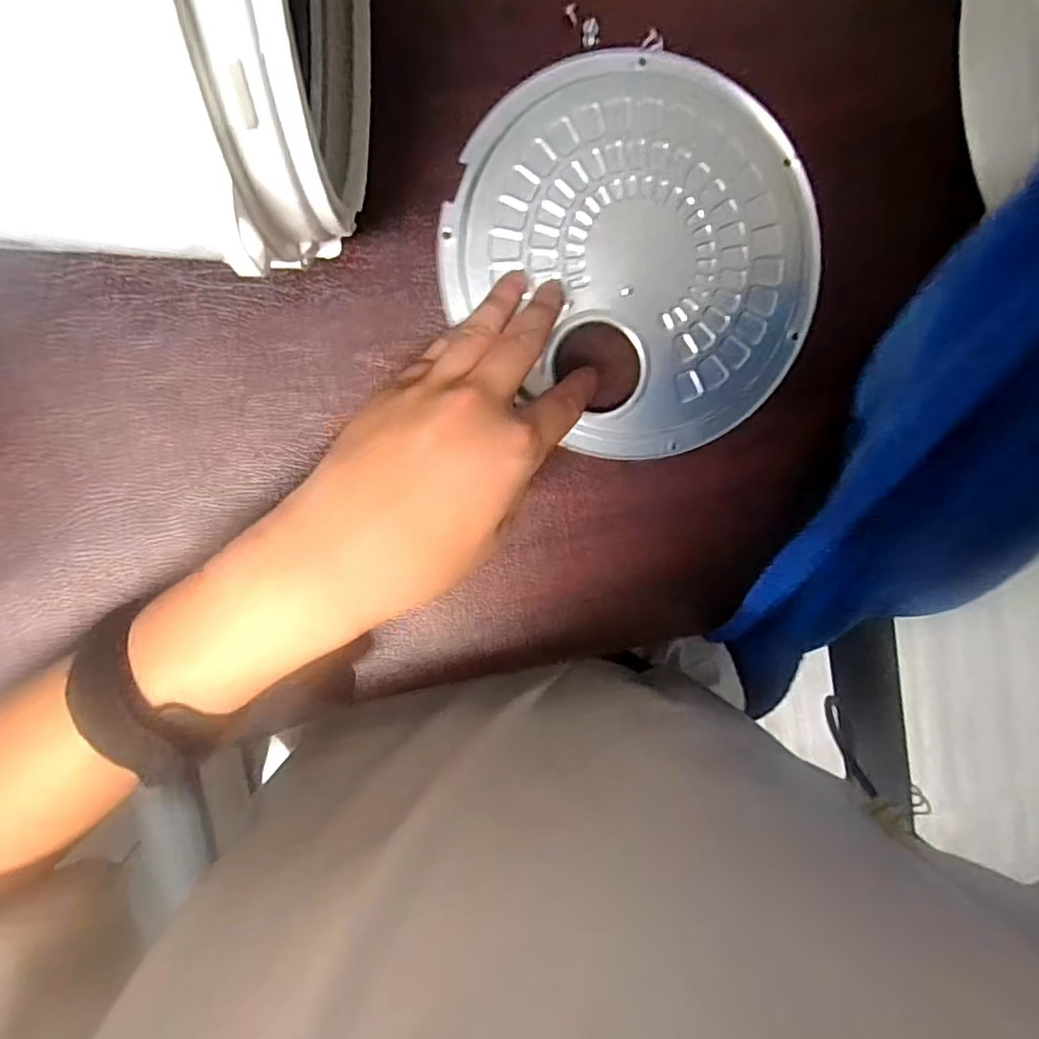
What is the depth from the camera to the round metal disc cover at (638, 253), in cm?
29.7
